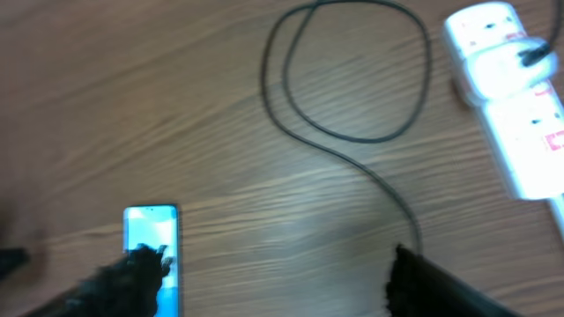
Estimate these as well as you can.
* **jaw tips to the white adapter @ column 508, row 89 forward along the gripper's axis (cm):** 19
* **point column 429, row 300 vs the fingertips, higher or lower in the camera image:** lower
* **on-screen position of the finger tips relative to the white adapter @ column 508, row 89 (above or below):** below
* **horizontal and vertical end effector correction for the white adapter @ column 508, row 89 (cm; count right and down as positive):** (21, -2)
